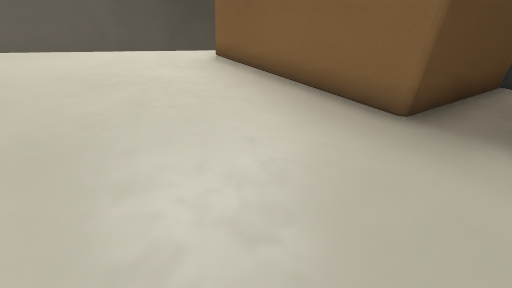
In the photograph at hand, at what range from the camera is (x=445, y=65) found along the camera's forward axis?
0.311 m

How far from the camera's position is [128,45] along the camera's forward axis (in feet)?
5.995

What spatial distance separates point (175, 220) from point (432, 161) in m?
0.212

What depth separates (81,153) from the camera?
0.186m

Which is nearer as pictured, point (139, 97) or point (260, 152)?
point (260, 152)

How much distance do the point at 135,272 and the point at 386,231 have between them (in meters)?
0.127

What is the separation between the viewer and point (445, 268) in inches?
4.63

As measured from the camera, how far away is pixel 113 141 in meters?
0.206

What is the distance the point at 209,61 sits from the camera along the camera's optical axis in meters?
0.581

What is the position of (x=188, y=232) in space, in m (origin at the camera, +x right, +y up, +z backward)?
(-0.034, -0.045, -0.126)

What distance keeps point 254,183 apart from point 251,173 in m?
0.012

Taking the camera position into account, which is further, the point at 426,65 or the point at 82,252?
the point at 426,65

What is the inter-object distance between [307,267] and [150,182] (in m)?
0.108

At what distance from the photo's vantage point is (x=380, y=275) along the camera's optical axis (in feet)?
0.367

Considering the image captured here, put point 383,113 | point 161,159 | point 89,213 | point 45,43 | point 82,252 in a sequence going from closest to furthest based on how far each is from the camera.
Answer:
point 82,252 < point 89,213 < point 161,159 < point 383,113 < point 45,43

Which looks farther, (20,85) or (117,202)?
(20,85)

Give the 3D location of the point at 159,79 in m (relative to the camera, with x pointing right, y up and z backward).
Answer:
(-0.156, 0.104, -0.400)

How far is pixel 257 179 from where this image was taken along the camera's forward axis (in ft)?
0.563

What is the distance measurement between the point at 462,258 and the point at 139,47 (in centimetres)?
215.7

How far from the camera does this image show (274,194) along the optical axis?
15.8 centimetres

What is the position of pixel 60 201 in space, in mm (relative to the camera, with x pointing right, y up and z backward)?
(-111, -33, -140)

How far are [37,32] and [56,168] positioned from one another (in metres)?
1.952

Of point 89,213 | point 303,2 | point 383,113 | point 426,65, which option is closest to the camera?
point 89,213
